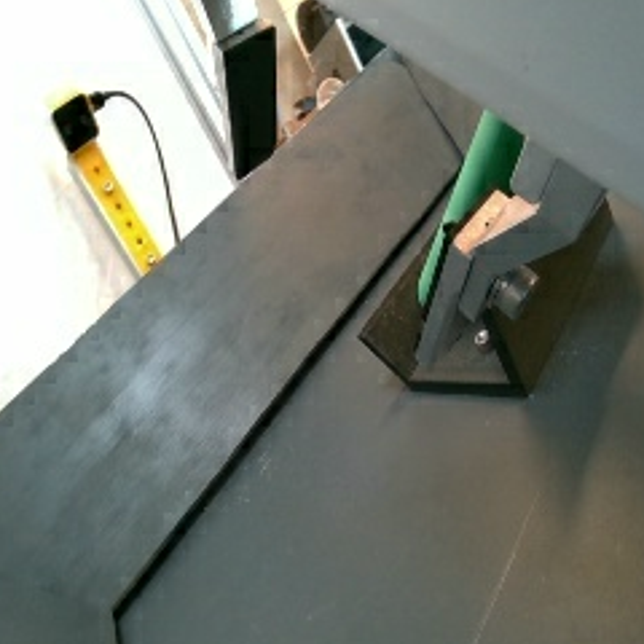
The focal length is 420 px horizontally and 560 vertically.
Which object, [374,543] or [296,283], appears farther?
[296,283]

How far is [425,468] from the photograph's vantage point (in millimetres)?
216

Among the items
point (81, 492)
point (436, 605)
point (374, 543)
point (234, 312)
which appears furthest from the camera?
point (234, 312)

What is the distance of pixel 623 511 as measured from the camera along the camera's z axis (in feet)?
0.466

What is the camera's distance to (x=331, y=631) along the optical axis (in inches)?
7.17

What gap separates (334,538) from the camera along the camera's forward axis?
0.729 ft

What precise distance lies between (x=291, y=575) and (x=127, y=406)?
23.3 cm

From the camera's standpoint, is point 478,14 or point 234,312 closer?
point 478,14

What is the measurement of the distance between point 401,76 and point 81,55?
0.438m

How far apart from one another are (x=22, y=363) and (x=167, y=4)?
392 millimetres

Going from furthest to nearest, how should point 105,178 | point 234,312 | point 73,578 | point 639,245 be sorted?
1. point 105,178
2. point 234,312
3. point 73,578
4. point 639,245

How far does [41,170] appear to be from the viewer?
496mm

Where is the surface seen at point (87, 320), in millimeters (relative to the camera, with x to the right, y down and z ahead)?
(-293, -1, 511)

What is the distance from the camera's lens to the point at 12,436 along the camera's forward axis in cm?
37.2

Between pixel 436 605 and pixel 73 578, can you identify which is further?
pixel 73 578

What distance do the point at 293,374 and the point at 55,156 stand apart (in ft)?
1.236

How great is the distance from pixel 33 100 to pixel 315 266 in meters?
0.381

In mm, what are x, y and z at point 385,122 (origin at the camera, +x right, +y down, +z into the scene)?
(86, -204, 575)

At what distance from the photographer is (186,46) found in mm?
563

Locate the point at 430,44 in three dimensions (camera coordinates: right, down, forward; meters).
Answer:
(0.024, -0.047, 0.095)

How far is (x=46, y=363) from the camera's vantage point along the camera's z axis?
0.481 meters

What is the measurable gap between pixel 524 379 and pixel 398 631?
0.343ft

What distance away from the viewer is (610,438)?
16.3cm
